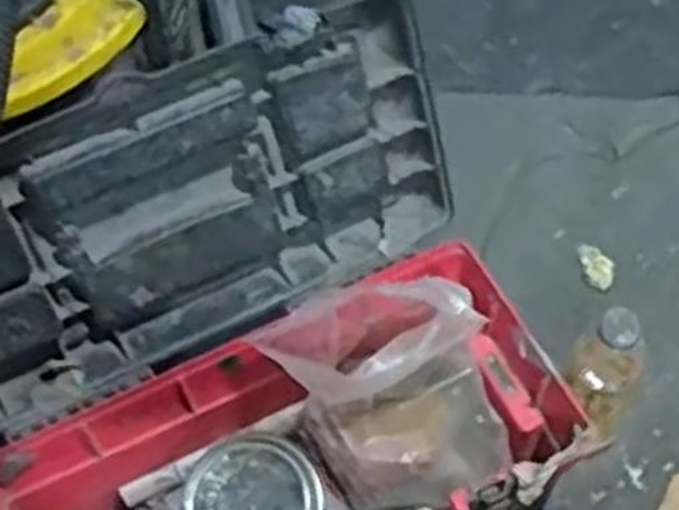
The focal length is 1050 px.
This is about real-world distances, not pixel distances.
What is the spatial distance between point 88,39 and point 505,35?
0.606 m

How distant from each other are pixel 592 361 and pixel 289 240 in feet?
0.882

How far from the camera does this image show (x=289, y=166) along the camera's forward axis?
2.577 ft

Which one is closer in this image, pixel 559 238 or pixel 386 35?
pixel 386 35

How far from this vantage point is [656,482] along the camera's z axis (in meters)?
0.894

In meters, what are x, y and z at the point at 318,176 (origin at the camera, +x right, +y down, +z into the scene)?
(-0.015, -0.058, 0.780)

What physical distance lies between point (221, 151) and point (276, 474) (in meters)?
0.241

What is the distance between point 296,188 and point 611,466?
37.3cm

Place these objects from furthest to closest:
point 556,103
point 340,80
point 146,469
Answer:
point 556,103 → point 146,469 → point 340,80

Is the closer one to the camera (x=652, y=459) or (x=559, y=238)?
(x=652, y=459)

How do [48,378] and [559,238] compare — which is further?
[559,238]

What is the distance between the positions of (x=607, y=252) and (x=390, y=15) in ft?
1.235

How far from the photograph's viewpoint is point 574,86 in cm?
116.9

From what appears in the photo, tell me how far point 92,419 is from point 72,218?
15.5 centimetres

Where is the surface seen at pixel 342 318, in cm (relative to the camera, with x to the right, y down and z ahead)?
(0.3, 5.1, 83.9)

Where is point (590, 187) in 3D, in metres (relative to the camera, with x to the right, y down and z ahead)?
(0.255, -0.068, 1.069)

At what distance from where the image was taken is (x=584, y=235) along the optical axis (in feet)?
3.410

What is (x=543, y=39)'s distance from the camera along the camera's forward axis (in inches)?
47.48

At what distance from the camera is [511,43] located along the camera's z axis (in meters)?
1.197

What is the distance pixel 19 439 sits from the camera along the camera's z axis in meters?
0.772

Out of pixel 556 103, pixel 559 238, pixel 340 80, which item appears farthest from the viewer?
pixel 556 103

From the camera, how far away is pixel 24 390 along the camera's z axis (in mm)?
790

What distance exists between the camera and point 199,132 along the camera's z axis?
73.8 centimetres
